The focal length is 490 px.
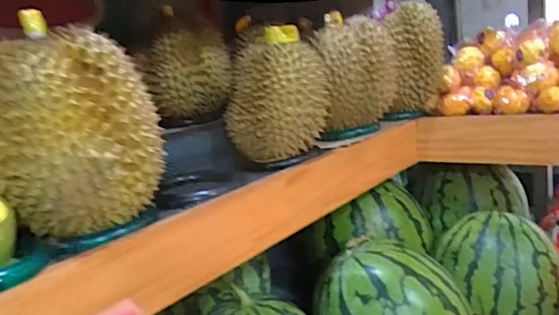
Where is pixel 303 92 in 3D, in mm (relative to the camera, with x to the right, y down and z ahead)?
(39, -104, 781)

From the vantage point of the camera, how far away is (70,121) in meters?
0.502

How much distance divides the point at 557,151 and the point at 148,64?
0.843 metres

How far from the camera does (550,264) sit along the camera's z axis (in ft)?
3.034

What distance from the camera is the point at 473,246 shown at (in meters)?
0.963

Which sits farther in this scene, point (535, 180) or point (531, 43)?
point (535, 180)

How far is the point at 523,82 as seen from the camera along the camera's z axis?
1.018 meters

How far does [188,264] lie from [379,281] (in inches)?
13.91

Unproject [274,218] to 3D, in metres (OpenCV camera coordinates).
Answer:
(-0.008, 0.093, 0.743)

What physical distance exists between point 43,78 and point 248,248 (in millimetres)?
349

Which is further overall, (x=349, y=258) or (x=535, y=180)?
(x=535, y=180)

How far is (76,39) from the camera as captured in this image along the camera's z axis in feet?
1.739

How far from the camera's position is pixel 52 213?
0.508m

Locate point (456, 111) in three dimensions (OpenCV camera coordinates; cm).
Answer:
(41.2, -10.7, 113.4)

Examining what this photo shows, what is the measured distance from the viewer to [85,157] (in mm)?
501

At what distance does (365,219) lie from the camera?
106.9cm

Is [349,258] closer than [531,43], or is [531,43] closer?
[349,258]

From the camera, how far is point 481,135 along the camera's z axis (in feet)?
3.469

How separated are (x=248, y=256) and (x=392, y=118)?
0.593 m

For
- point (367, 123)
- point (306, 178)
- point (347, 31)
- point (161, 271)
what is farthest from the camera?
point (367, 123)

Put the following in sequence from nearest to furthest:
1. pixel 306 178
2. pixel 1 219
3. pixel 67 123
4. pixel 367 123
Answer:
1. pixel 1 219
2. pixel 67 123
3. pixel 306 178
4. pixel 367 123

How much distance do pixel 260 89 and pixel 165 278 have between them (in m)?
0.339

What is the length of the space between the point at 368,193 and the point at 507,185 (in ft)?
1.254
